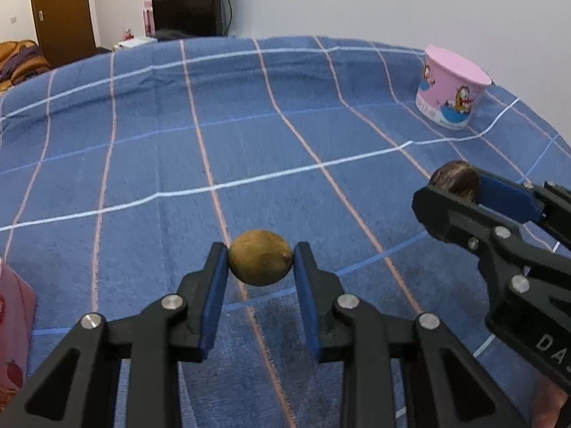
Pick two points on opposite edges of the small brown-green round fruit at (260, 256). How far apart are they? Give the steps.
True span ≈ 2.5 cm
Edge pixels: (260, 230), (260, 286)
Span in the image = 286 - 230 = 56 px
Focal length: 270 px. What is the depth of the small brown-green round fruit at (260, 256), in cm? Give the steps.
Depth = focal length · true span / span in the image = 270 · 2.5 / 56 = 12.1 cm
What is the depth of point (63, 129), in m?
0.25
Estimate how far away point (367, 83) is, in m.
0.33
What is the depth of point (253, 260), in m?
0.11
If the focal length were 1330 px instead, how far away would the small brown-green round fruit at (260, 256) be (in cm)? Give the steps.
Depth = focal length · true span / span in the image = 1330 · 2.5 / 56 = 59.4 cm
